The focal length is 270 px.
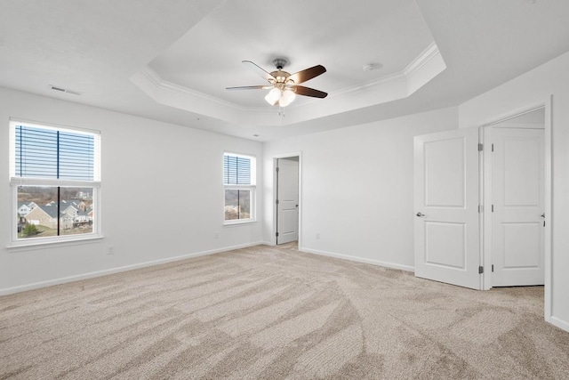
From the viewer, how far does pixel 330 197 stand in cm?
539

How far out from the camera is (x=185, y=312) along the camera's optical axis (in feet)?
9.11

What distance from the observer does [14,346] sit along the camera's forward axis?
2189 millimetres

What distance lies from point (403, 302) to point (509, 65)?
8.77 ft

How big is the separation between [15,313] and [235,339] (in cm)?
239

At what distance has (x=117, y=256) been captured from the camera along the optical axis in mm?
4234

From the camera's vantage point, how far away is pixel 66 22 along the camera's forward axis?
2.08 metres

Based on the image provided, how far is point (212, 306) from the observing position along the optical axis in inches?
115

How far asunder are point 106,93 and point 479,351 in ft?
15.6

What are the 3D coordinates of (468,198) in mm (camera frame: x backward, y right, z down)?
(-3584, 2438, 106)

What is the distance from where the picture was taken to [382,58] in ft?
10.5

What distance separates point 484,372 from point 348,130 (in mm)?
4051

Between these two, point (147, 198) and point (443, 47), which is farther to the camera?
point (147, 198)

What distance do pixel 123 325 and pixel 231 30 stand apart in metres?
2.97

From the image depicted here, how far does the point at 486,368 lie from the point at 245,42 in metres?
3.46

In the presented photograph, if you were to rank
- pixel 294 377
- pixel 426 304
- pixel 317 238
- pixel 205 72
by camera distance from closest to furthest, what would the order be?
pixel 294 377 < pixel 426 304 < pixel 205 72 < pixel 317 238

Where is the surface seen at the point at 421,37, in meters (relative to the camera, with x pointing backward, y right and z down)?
(-2.75, 1.39, -1.54)

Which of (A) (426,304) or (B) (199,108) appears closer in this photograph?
(A) (426,304)

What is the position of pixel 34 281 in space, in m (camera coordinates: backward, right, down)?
(-3.49, -3.22, 1.18)

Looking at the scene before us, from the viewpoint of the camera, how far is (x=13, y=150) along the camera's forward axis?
3.42m

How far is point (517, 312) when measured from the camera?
109 inches

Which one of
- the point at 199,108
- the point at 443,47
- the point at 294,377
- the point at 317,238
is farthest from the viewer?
the point at 317,238

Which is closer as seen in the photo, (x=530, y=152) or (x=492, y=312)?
(x=492, y=312)
